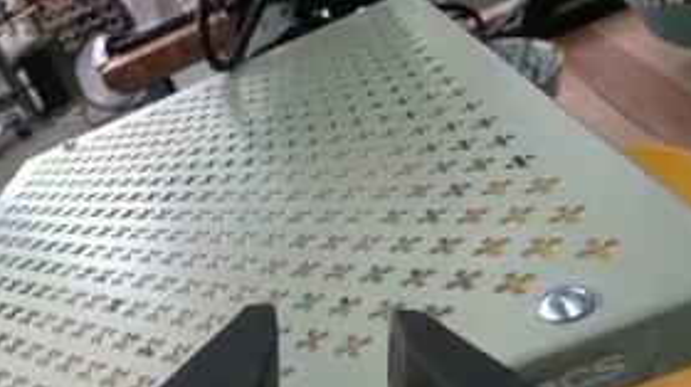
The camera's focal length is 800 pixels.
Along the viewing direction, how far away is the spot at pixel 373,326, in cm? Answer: The z-distance from the camera to the spot at pixel 373,326 is 13.9 centimeters.
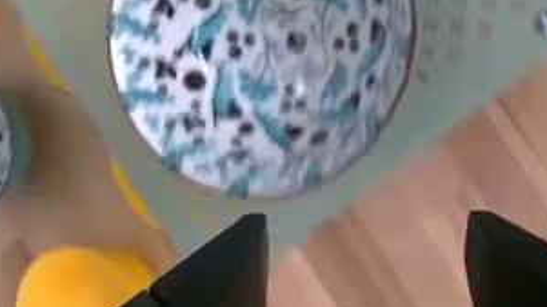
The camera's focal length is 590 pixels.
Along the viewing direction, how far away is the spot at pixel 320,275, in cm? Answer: The z-distance from the camera to the spot at pixel 320,275 is 43.2 centimeters.
